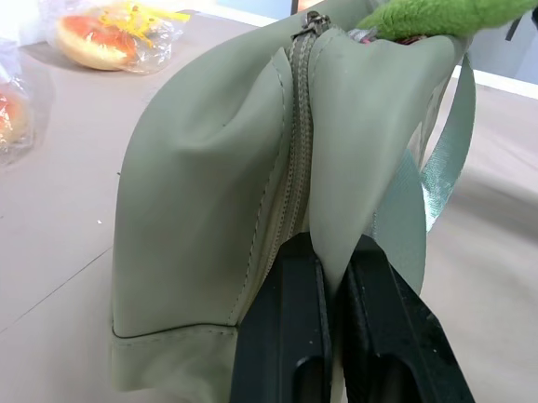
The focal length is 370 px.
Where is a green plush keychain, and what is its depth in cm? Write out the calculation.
Position in the image: (400, 19)
Endpoints: (361, 20), (510, 20)
Apparent span = 510 - 361 = 149 px
True span ~ 4.2 cm
Depth = focal length * true span / apparent span = 370 * 4.2 / 149 = 10.4 cm
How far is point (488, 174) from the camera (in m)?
0.38
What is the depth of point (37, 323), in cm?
19.2
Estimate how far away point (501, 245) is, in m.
0.29
